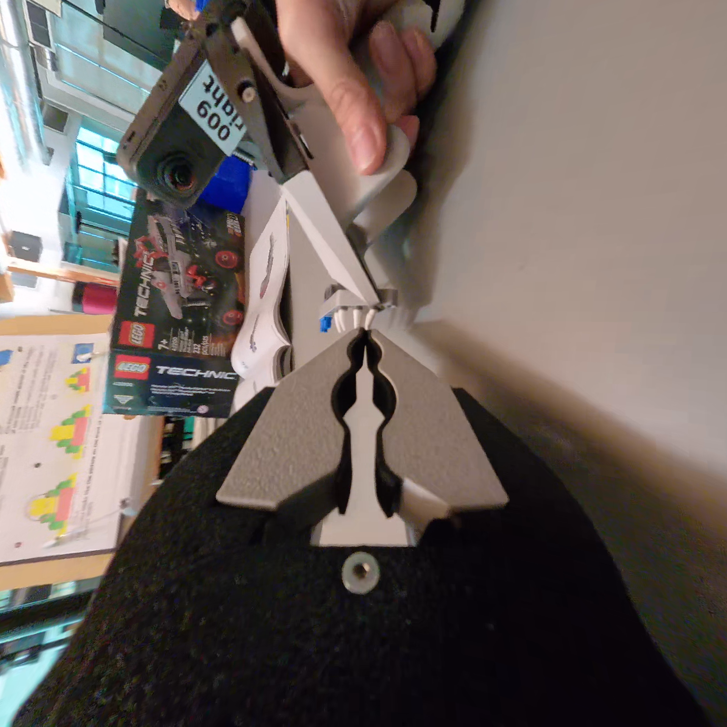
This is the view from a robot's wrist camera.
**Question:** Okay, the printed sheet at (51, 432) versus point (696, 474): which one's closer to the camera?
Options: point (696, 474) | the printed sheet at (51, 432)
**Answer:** point (696, 474)

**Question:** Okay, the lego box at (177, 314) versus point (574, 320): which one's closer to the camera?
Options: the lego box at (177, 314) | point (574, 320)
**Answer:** point (574, 320)

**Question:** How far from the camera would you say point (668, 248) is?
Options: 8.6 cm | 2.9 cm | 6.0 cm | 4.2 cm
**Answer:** 8.6 cm

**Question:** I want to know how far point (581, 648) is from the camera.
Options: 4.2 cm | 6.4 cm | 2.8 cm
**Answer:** 4.2 cm

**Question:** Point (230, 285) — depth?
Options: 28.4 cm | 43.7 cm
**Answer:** 43.7 cm

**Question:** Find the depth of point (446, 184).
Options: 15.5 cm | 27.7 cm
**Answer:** 15.5 cm

